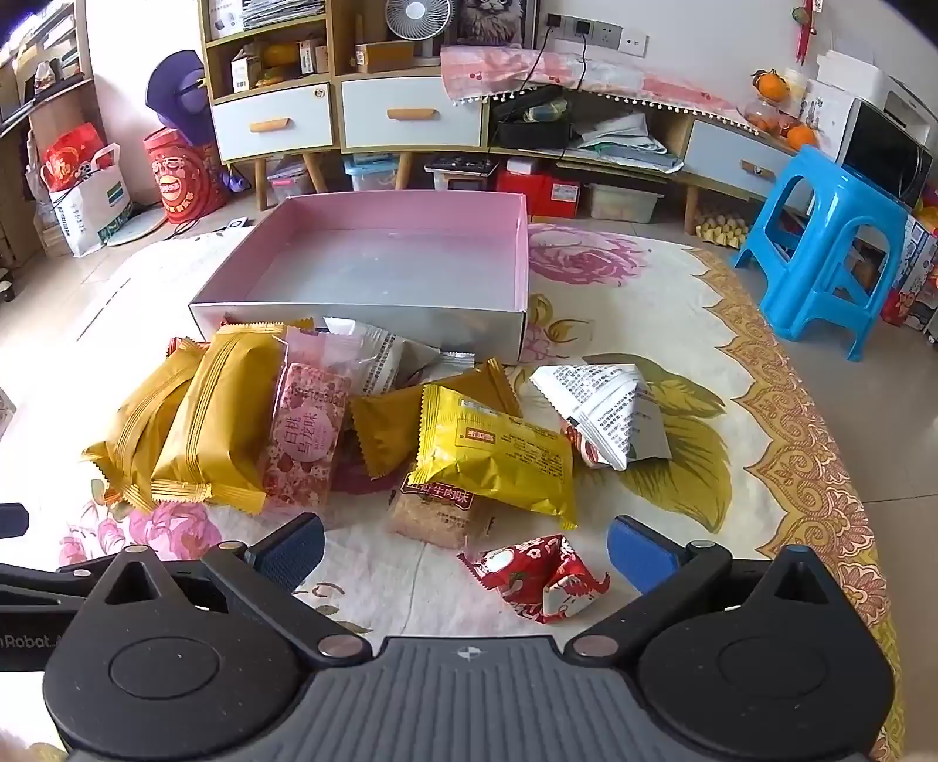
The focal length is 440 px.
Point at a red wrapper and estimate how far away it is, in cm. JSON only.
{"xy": [539, 575], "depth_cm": 18.1}
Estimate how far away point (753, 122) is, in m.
0.913
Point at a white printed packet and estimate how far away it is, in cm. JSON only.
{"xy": [607, 403], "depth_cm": 22.9}
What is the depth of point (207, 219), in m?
1.153
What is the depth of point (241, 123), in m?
0.894
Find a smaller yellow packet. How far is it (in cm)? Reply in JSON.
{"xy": [483, 451], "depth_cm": 20.5}
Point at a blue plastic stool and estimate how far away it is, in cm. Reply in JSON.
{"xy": [806, 271], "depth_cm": 75.8}
